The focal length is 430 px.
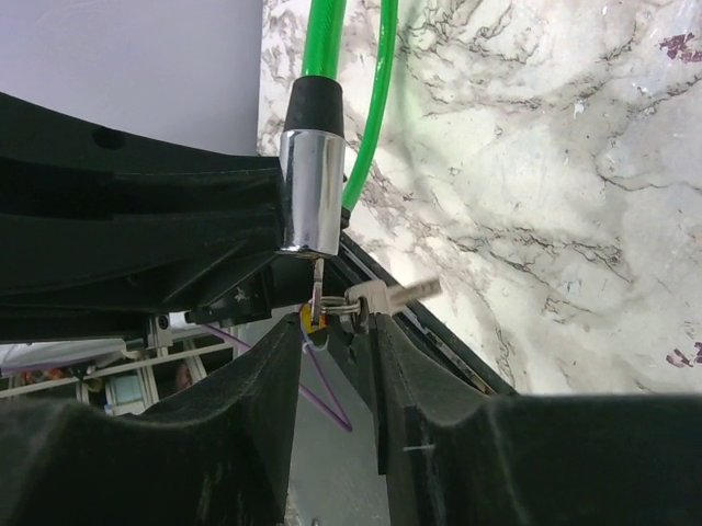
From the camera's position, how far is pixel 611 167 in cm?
21.2

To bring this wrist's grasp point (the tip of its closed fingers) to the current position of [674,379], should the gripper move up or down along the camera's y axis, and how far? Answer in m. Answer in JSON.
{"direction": "down", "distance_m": 0.035}

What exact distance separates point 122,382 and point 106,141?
2.750m

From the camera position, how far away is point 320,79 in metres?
0.137

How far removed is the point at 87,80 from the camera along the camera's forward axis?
0.541m

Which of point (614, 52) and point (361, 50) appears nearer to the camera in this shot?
point (614, 52)

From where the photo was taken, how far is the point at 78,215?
0.447 feet

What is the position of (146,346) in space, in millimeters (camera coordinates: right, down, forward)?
(-86, 34, 177)

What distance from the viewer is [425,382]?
0.085m

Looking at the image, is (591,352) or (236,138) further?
(236,138)

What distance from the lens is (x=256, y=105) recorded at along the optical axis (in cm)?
66.7

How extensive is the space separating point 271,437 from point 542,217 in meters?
0.211

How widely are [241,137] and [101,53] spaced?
0.212m

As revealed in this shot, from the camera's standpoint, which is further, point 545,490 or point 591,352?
point 591,352

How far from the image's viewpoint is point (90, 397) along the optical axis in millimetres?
2379

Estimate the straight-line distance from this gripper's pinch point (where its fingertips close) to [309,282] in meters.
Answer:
0.347

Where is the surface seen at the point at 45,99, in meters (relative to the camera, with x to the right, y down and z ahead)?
(-0.385, -0.208, 0.529)

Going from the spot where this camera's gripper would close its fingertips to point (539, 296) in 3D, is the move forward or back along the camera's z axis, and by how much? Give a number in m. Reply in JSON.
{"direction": "forward", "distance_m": 0.111}

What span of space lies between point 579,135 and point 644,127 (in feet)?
0.104

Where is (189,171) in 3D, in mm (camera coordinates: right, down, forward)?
(-55, -31, 141)

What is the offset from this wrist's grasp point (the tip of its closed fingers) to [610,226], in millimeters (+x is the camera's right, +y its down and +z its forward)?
(136, -40, 68)

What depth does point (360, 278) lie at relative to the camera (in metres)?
0.441

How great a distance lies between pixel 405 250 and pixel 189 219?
0.249 meters

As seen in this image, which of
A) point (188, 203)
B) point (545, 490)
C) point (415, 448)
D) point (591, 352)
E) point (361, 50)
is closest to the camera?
point (545, 490)

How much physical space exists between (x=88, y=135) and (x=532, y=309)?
24.4 centimetres

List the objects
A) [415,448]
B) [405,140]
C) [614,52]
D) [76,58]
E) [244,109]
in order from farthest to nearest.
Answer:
[244,109]
[76,58]
[405,140]
[614,52]
[415,448]

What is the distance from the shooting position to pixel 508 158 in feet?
0.867
